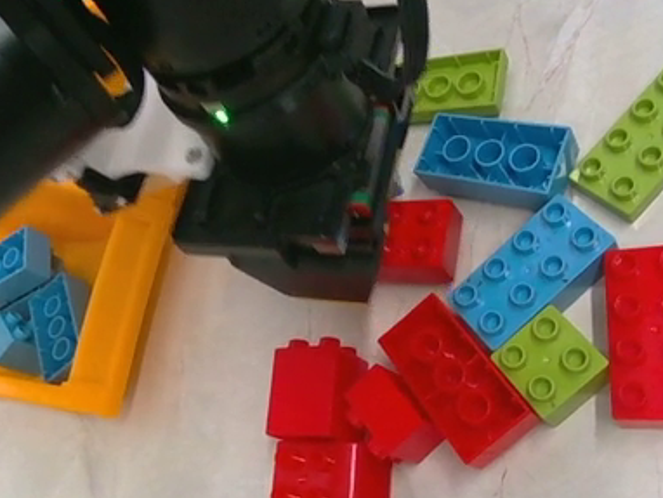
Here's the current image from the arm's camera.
Gust hitting the blue brick at (549, 261) on its outward-facing side: would it move left or right in the photo? left
Assuming the blue lego at (13, 266) and the blue brick at (549, 261) were identical in real size, which would cover more pixels, the blue lego at (13, 266) or the blue brick at (549, 261)? the blue brick
With equal real widths, which would appear wider in the image: the blue lego at (13, 266) or the blue brick at (549, 261)? the blue brick
Counting sideways only, which of the blue brick at (549, 261) or the blue lego at (13, 266) sits farther from the left side of the frame? the blue brick
